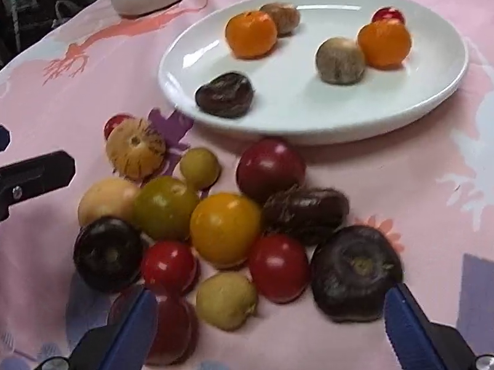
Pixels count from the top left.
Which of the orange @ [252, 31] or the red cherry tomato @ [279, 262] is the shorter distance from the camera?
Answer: The red cherry tomato
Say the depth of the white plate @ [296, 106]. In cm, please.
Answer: 27.4 centimeters
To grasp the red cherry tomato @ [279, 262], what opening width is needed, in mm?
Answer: 28 millimeters
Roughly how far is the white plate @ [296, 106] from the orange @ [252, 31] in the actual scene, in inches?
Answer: 3.6 inches
